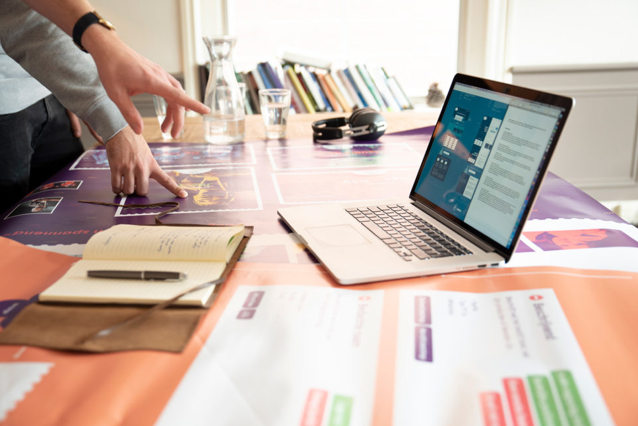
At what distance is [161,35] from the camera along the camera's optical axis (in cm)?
268

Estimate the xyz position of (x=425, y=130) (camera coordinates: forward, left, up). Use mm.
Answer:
(1577, -320, 250)

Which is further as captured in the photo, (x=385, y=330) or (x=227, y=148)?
(x=227, y=148)

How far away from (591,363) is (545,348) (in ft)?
0.13

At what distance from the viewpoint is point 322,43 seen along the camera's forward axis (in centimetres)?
296

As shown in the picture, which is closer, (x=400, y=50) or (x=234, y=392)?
(x=234, y=392)

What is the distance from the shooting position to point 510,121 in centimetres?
72

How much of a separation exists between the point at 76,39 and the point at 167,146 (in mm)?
600

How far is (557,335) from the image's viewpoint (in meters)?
0.53

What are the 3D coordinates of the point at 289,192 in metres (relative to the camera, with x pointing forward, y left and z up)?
(1.05, 0.06, 0.04)

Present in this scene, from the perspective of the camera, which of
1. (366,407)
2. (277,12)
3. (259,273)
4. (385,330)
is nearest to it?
(366,407)

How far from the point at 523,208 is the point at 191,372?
1.45 ft

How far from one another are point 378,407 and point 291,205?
57 cm

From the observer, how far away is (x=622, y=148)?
9.65 feet

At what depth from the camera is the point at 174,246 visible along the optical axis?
70cm

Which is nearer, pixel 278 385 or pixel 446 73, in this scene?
pixel 278 385

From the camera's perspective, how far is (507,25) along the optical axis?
278 centimetres

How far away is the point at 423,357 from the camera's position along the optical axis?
0.50 meters

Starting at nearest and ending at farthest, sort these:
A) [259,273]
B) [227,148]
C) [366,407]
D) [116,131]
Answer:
[366,407] → [259,273] → [116,131] → [227,148]

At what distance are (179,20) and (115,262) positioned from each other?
2.30 metres

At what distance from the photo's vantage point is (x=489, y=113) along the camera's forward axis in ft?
2.51

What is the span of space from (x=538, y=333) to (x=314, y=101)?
2301 mm

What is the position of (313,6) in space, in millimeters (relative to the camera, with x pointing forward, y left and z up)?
(2897, 33, 1147)
